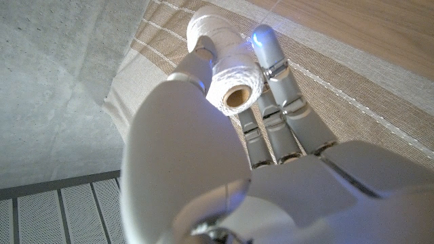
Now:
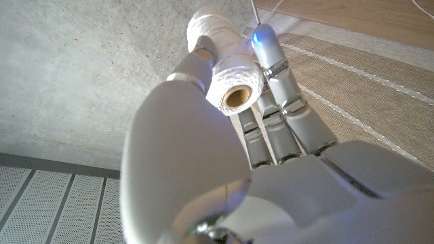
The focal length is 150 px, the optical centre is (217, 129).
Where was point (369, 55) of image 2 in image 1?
[253, 22]
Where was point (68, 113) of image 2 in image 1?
out of view
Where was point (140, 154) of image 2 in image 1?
on the gripper
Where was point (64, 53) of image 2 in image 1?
out of view
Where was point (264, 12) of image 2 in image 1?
out of view
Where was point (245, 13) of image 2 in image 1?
out of view
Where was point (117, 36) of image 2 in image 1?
out of view
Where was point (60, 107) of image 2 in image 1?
out of view
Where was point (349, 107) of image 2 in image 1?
hidden
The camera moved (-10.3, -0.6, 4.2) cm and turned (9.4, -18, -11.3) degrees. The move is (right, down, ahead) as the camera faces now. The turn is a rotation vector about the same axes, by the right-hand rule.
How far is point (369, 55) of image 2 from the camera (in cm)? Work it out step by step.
Match in image 1: (253, 22)
Lens distortion: small, but non-square pixels can throw off triangulation
Estimated depth ~ 41.1 cm
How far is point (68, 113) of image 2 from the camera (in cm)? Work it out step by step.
Match in image 1: out of view, so can't triangulate
Estimated depth ~ 90.4 cm
